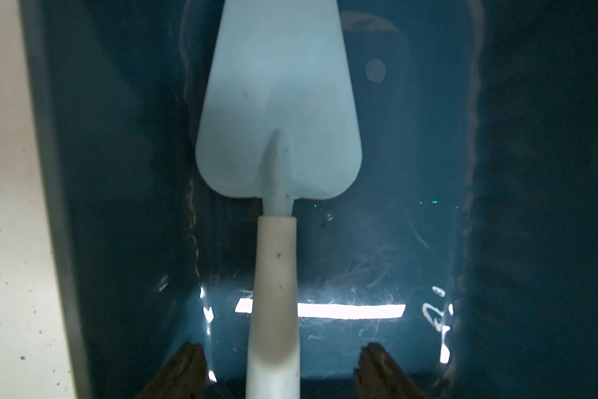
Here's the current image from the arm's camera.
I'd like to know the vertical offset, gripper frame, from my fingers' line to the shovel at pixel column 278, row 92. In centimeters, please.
Up 7.7 cm.
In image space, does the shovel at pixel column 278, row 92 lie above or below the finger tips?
Above.
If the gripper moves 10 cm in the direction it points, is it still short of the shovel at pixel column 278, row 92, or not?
No.
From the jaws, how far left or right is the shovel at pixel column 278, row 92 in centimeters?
Left 0.2 cm.
